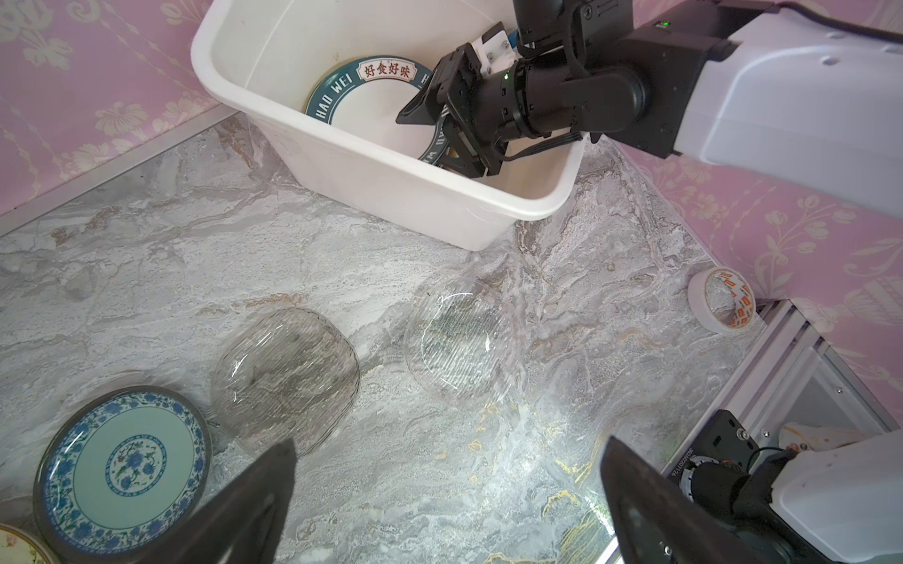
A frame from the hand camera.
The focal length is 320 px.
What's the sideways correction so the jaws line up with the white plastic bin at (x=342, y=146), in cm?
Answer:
8.0 to the left
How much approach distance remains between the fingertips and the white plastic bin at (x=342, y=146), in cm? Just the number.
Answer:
20.7
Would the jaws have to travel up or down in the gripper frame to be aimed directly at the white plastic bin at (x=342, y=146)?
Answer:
up
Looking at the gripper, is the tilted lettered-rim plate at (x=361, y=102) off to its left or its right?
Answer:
left
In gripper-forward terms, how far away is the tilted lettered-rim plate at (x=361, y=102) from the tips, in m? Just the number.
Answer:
0.404
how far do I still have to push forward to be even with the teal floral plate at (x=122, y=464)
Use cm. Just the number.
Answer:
15.2
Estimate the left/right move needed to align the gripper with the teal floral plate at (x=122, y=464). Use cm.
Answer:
33.1 to the left
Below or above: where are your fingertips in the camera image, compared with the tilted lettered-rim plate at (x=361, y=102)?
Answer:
below
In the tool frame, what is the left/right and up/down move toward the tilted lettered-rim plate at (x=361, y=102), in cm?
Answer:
10.7 to the left, then 9.2 up
